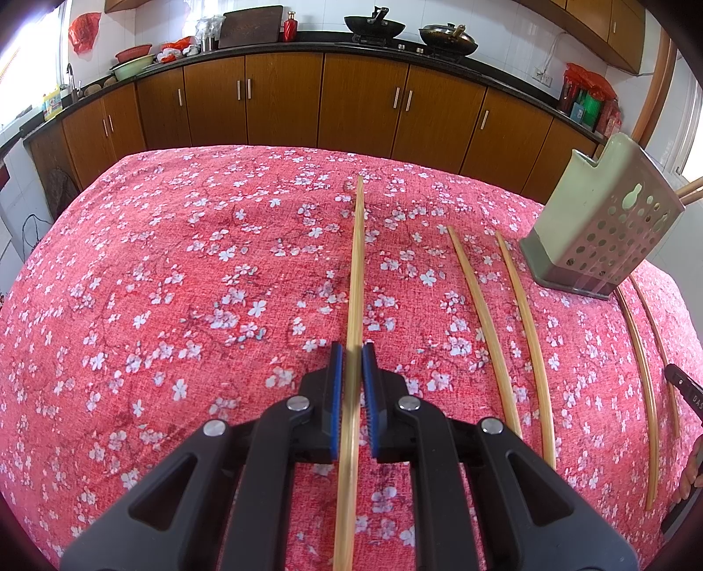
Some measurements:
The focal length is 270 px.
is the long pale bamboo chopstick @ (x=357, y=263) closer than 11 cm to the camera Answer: no
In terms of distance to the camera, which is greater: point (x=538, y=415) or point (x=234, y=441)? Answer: point (x=538, y=415)
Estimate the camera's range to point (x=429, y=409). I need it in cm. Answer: 7.5
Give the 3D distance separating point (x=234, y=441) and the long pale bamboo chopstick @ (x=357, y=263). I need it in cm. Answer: 12.3
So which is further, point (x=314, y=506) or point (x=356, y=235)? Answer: point (x=356, y=235)
